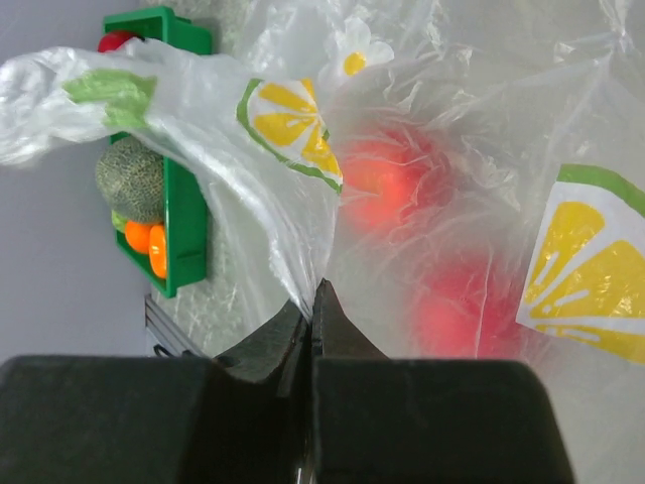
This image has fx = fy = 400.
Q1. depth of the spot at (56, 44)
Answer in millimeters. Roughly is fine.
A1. 600 millimetres or so.

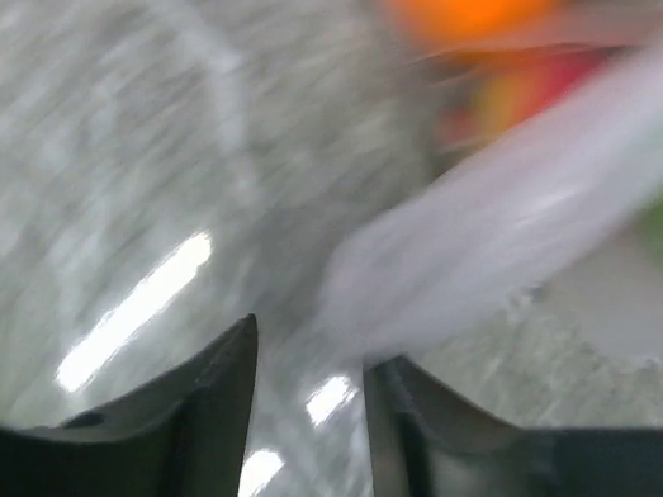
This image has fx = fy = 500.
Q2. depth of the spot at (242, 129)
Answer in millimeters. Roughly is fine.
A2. 231 millimetres or so.

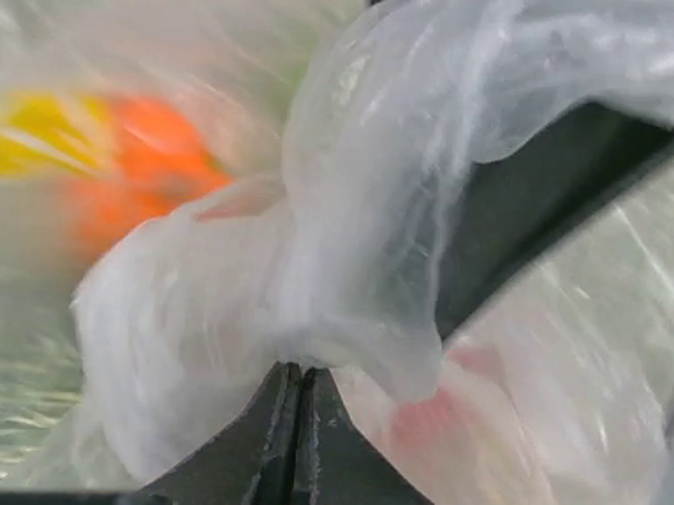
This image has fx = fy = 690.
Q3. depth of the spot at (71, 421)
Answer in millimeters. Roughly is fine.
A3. 268 millimetres or so.

